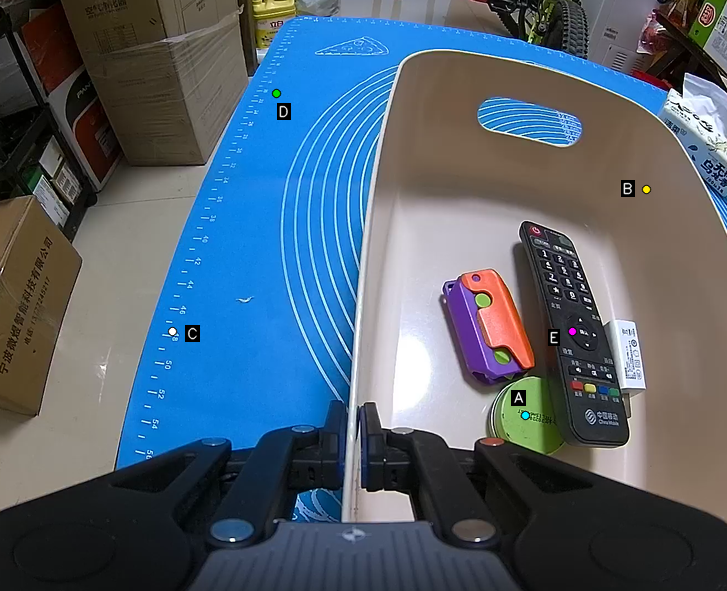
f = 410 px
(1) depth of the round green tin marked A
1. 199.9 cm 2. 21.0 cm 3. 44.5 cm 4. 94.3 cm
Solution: 2
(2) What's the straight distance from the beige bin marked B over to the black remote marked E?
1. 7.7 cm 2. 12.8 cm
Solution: 2
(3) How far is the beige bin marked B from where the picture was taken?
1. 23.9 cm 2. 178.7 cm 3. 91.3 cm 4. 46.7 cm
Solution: 1
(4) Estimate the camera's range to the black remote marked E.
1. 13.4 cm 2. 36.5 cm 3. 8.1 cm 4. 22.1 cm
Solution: 4
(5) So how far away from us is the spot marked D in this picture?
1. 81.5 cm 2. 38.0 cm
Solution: 2
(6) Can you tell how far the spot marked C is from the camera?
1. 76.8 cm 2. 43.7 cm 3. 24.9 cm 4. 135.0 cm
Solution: 3
